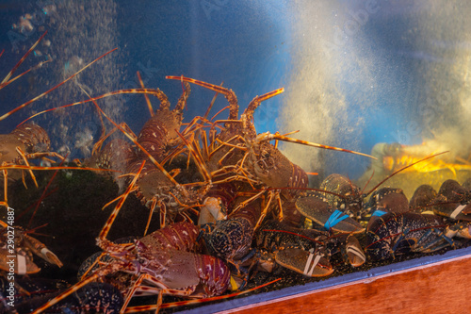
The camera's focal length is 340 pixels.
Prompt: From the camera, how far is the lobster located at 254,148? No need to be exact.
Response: Around 565 mm.

